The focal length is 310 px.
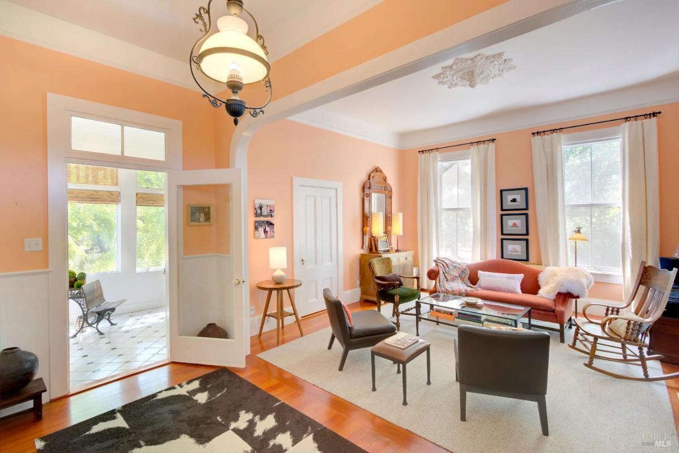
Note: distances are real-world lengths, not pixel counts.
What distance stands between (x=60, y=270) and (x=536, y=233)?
6311 mm

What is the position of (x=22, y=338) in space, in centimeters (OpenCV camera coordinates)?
(-266, 94, 257)

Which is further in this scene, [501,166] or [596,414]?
[501,166]

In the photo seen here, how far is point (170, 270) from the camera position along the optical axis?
11.1ft

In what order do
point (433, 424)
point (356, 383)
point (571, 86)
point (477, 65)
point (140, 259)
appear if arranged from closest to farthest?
point (433, 424)
point (356, 383)
point (477, 65)
point (571, 86)
point (140, 259)

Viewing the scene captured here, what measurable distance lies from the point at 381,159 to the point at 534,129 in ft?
8.88

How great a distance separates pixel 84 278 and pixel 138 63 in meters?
3.13

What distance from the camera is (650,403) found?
2506mm

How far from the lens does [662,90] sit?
4129 millimetres

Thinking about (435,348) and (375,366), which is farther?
(435,348)

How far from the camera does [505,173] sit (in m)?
5.47

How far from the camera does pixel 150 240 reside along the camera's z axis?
5.64 meters

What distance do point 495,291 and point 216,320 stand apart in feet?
12.9

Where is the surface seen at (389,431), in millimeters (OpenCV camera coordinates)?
(365, 1510, 2258)

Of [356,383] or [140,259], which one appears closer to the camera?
[356,383]

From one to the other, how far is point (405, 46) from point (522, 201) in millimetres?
4336

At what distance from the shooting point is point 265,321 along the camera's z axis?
415cm

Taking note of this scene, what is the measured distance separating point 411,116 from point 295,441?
506cm

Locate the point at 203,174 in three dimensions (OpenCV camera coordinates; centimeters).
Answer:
(-147, -56, 329)

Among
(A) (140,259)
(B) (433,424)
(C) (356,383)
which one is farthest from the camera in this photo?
(A) (140,259)

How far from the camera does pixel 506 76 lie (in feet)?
12.9

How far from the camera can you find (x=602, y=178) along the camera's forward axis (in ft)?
15.4

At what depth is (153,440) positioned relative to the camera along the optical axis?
2174 mm
